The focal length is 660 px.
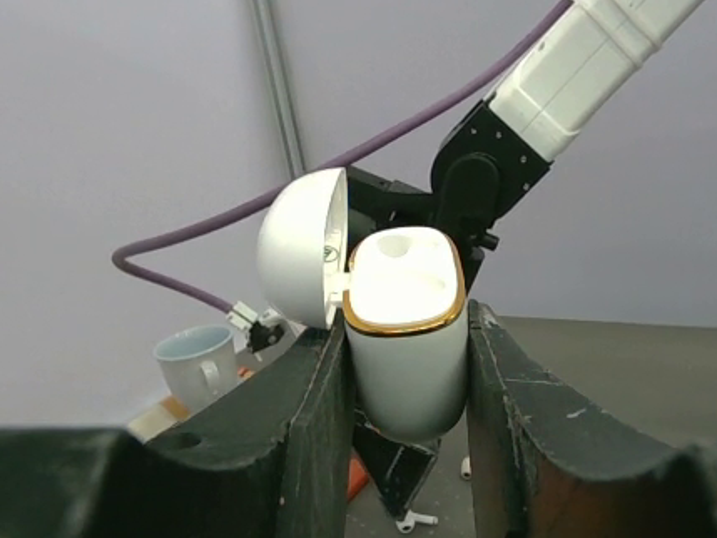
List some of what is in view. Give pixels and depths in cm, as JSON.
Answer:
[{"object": "open case", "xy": [405, 281], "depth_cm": 12.4}]

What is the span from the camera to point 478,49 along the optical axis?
82.1 centimetres

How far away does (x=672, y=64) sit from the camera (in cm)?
69.8

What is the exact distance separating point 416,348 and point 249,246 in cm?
89.7

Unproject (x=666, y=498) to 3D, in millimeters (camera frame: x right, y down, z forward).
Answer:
(17, 13, 36)

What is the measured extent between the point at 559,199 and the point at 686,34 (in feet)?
0.81

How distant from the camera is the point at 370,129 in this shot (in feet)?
3.19

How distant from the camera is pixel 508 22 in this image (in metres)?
0.79

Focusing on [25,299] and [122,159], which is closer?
[25,299]

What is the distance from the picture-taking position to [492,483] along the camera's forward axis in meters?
0.09

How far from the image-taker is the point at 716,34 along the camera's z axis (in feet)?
2.17

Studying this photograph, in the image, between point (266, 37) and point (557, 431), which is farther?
point (266, 37)

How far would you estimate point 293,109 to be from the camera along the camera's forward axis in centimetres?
102.2

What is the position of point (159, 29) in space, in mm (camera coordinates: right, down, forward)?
(-257, -311, 848)

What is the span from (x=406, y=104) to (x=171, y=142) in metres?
0.32

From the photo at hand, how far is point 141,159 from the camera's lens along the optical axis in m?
0.83

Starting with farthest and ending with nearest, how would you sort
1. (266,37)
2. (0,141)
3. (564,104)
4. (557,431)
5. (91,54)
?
(266,37) > (91,54) > (0,141) > (564,104) > (557,431)

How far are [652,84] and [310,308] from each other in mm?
718
